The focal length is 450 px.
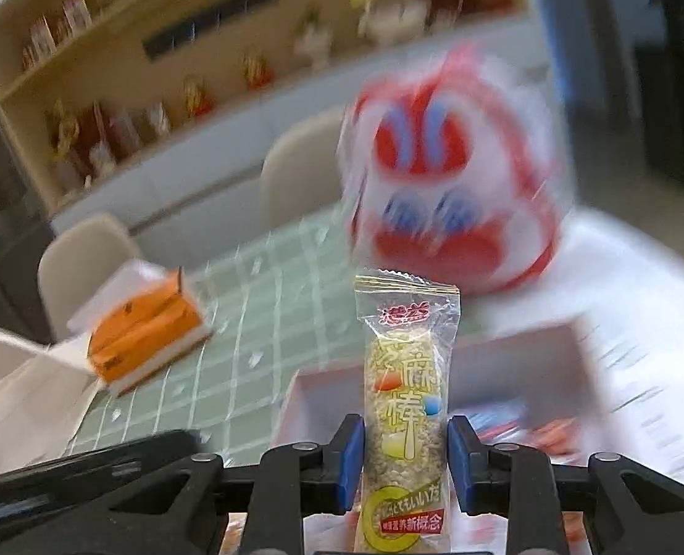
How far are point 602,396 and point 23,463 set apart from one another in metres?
0.68

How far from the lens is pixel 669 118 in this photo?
1.65 m

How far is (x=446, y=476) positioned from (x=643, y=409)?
0.21 meters

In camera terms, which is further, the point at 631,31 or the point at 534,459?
the point at 631,31

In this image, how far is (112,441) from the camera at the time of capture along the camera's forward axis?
0.45 m

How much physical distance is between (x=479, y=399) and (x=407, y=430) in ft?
0.61

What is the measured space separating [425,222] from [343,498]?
0.32 m

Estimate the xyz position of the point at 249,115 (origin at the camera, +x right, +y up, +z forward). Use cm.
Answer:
(-27.4, 46.7, 126.1)

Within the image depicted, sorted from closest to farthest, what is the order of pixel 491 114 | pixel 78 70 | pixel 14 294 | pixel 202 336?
1. pixel 491 114
2. pixel 202 336
3. pixel 78 70
4. pixel 14 294

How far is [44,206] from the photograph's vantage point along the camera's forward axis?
135.1 cm

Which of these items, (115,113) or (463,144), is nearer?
(463,144)

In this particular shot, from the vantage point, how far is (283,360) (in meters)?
0.45

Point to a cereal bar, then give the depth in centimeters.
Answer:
(406,394), 13.1 centimeters

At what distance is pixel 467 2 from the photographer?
128.9 cm

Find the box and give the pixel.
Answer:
(522, 360)

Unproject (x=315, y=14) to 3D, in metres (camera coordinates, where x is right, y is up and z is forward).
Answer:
(-0.112, 0.858, 1.331)

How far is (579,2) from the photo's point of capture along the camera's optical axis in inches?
89.00

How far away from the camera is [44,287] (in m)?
1.25

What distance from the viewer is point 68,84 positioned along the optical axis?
137.7 centimetres
